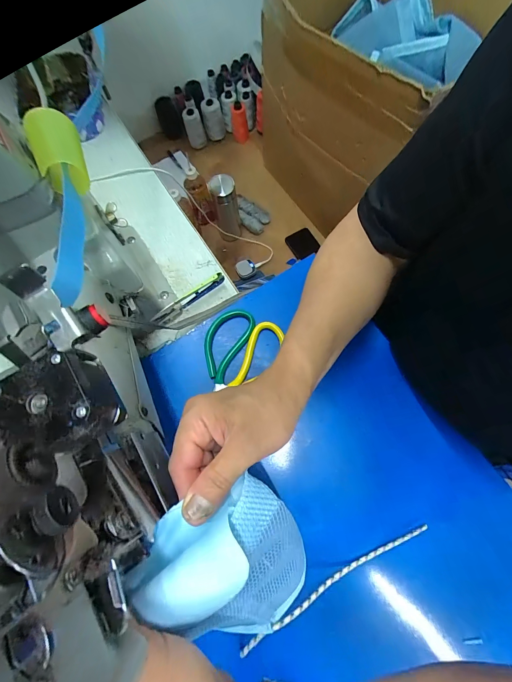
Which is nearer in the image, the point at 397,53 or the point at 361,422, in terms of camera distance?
the point at 361,422

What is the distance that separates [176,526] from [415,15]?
1030mm

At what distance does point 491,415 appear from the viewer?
0.375m

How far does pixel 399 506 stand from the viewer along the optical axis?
0.398 meters

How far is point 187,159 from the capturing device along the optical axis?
1.069 metres

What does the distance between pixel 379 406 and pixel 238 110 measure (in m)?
0.942

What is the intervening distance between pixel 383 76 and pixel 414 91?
6.1 centimetres

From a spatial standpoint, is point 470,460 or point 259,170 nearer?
point 470,460

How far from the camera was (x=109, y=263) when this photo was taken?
28.7 centimetres

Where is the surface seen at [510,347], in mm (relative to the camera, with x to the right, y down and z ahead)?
(328, 8, 366)

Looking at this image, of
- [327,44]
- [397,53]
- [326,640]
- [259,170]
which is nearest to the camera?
[327,44]

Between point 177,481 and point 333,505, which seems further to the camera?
point 333,505

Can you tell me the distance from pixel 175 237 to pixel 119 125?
0.282 meters

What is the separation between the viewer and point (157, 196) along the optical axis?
48.9 cm

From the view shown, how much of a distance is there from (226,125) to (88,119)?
58.0 centimetres

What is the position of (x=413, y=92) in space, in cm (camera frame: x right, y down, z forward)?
(26.0, -41.0, 47.0)

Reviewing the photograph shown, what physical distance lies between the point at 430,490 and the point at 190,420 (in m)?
0.373

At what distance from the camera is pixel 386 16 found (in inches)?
24.68

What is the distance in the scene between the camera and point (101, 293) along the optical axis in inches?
11.61

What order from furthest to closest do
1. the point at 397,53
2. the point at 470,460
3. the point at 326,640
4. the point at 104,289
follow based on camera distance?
the point at 397,53 > the point at 326,640 > the point at 470,460 > the point at 104,289

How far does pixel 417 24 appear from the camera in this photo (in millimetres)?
638

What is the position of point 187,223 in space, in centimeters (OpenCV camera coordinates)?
(-11.5, -19.6, 47.6)

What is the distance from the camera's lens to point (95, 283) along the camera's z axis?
289mm
